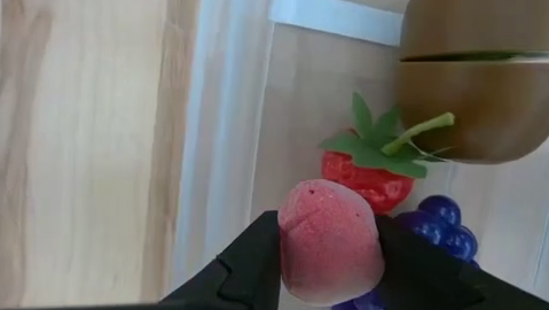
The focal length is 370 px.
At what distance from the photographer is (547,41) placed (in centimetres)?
9.7

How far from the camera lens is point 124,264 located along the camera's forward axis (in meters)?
0.133

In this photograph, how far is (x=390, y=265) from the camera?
86 mm

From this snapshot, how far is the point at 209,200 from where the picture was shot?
13.4 centimetres

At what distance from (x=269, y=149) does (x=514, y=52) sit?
0.082m

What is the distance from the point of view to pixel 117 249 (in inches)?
5.20

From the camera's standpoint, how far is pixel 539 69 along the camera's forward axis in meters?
0.099

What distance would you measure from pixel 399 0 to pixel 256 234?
0.337 feet

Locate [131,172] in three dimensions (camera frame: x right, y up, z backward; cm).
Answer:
(-4.9, -0.6, -13.0)

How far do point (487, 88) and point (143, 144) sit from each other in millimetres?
110

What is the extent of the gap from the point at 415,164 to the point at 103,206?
0.105m

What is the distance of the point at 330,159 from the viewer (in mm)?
121

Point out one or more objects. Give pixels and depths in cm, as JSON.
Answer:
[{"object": "strawberry", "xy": [370, 177], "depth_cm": 11.2}, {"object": "brown kiwi", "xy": [492, 56], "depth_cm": 10.3}, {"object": "pink berry", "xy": [328, 240], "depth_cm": 8.6}]

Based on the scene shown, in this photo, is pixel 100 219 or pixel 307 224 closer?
pixel 307 224

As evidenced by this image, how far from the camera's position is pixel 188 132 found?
131 mm

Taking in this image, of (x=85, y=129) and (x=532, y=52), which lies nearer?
(x=532, y=52)

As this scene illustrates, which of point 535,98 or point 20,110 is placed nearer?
point 535,98

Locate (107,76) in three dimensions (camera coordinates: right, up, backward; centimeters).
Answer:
(-5.4, 2.6, -12.6)
